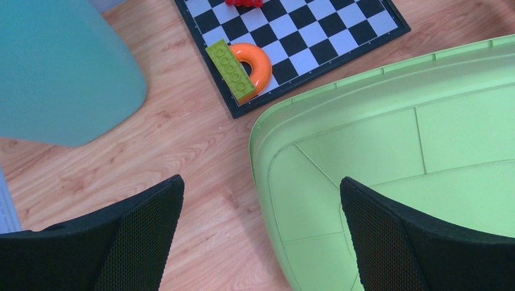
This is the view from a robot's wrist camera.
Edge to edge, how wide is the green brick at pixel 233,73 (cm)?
3.4
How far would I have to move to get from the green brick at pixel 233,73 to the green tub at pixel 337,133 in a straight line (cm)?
22.8
